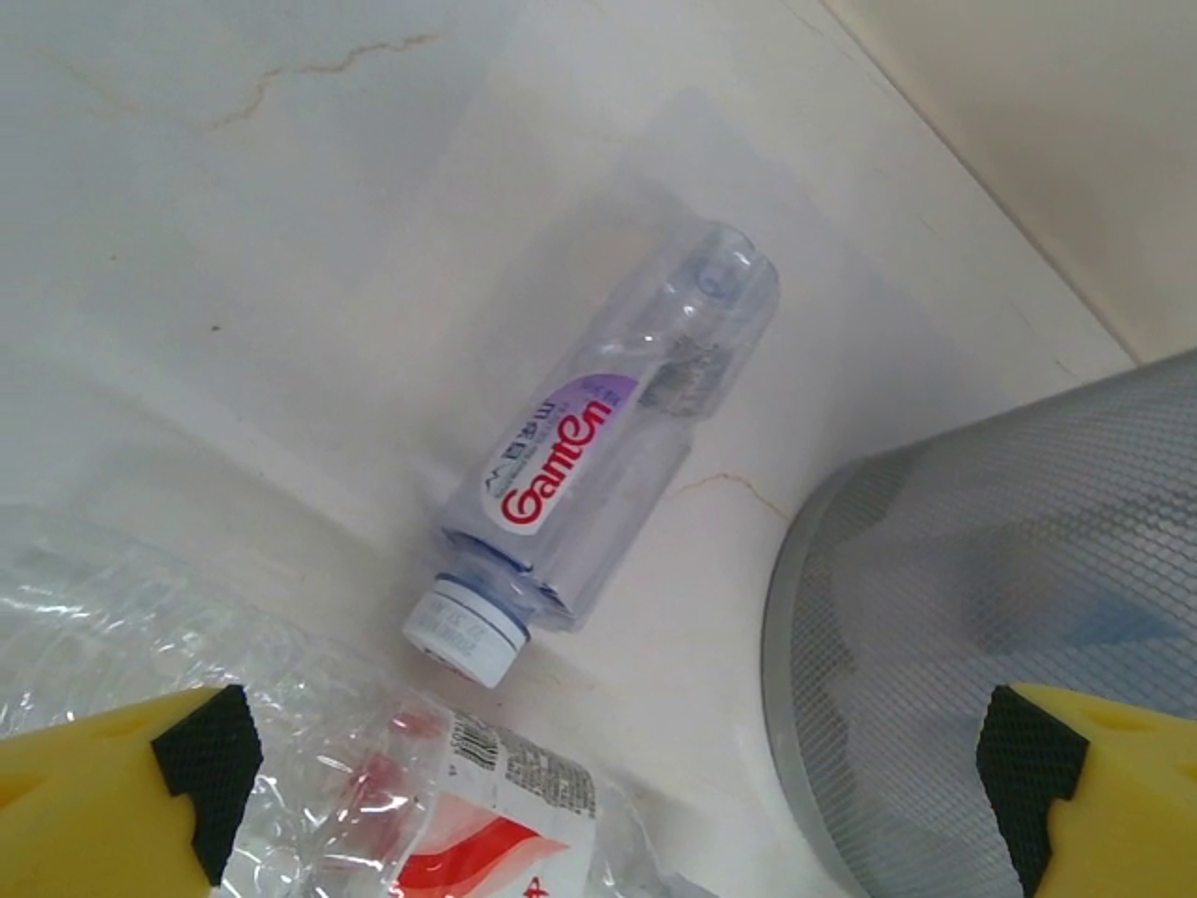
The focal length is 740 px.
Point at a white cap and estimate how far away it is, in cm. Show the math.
Position in the image: (466, 633)
Opposite edges: (419, 600), (511, 661)
Apparent span = √((511 − 419)² + (661 − 600)²) = 110 px
True span ≈ 3.1 cm
Depth = focal length × true span ÷ apparent span = 740 × 3.1 ÷ 110 = 20.9 cm
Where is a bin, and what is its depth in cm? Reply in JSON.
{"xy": [1010, 597], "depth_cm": 22.5}
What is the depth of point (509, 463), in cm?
21.6
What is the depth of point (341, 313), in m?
0.243
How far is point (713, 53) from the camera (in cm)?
36.5
